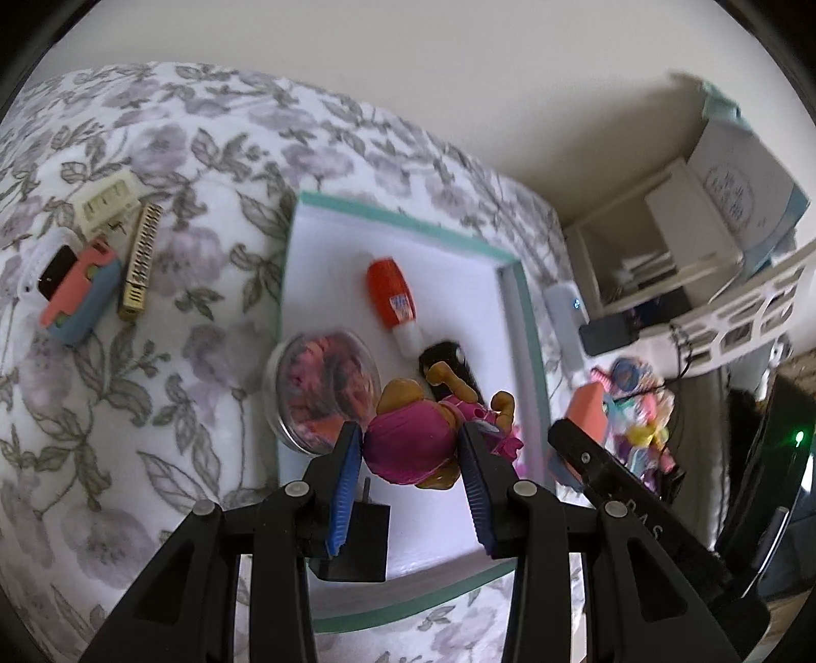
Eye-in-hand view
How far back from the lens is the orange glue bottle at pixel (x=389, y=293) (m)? about 0.223 meters
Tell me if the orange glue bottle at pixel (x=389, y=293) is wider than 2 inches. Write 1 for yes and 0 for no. 0
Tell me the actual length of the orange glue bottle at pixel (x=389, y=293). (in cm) about 7.7 centimeters
